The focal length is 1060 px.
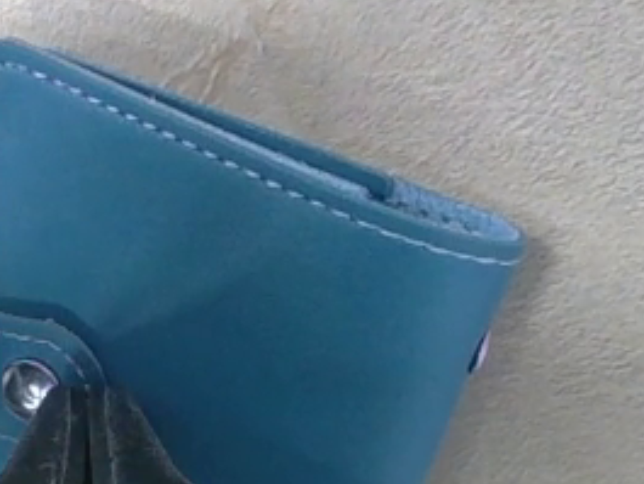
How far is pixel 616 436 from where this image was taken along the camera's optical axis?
0.470 feet

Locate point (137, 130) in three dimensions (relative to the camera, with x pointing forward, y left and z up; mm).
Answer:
(139, 25, 15)

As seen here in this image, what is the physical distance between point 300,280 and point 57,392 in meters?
0.04

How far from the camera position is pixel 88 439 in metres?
0.12

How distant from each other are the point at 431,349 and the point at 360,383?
0.033 feet

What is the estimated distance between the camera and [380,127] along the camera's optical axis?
0.468 ft

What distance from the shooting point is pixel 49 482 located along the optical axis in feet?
0.33

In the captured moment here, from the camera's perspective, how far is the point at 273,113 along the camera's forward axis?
0.15 m

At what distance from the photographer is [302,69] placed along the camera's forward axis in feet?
0.47

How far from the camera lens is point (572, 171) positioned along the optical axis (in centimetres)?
13.7

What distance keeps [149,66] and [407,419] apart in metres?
0.06

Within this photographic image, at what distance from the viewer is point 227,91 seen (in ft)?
0.48

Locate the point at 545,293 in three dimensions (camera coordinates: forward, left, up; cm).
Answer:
(14.1, -2.7, -0.7)

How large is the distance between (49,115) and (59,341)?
32 mm
